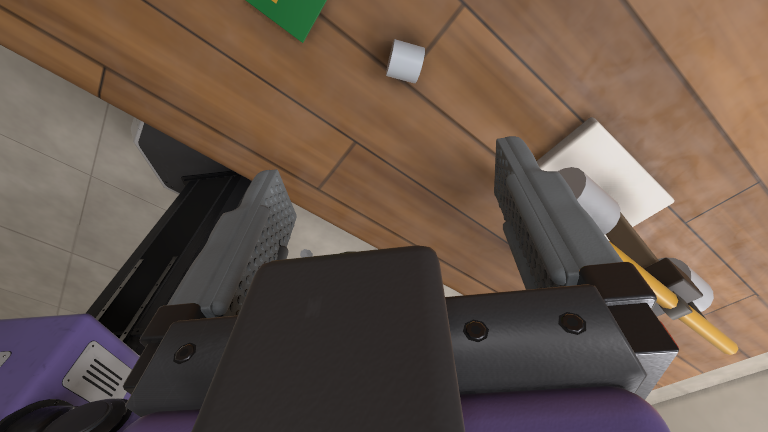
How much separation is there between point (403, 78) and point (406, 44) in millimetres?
30

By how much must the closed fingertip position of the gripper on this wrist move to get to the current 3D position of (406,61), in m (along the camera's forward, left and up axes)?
(0.166, -0.019, 0.129)

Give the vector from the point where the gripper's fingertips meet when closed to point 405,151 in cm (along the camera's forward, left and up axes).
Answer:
(26.5, -2.5, 6.3)

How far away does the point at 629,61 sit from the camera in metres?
0.35

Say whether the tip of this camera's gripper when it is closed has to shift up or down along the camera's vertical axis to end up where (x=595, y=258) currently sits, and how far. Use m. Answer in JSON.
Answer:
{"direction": "down", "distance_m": 0.027}

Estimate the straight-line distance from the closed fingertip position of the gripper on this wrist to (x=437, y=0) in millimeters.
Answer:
249

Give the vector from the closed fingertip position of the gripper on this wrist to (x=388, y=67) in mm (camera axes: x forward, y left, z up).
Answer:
(174, -3, 126)

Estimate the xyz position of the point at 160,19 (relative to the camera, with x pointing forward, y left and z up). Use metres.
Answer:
(0.334, 0.216, 0.190)

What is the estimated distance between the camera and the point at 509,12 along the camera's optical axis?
32.4 centimetres

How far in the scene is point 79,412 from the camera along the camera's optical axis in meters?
0.40

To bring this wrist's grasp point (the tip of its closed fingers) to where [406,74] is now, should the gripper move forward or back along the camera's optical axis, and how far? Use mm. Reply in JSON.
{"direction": "forward", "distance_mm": 174}

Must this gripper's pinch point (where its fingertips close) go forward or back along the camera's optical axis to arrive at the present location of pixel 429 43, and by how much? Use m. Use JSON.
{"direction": "forward", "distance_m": 0.186}

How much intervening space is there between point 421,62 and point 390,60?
0.096 ft

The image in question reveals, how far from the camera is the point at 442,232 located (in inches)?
20.01

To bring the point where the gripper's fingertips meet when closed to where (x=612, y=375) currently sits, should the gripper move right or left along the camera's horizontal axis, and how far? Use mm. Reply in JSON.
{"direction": "right", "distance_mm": 36}

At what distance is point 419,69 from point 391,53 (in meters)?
0.03

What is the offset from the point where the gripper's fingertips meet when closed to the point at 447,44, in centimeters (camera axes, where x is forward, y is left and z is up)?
(18.6, -6.1, 15.5)

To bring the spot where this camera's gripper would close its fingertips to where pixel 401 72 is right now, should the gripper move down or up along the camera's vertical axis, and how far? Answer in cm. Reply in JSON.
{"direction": "up", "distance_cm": 12.1}

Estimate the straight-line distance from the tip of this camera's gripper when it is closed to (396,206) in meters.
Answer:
0.32

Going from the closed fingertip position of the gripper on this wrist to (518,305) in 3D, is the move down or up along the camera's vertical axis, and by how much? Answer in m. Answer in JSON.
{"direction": "down", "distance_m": 0.034}
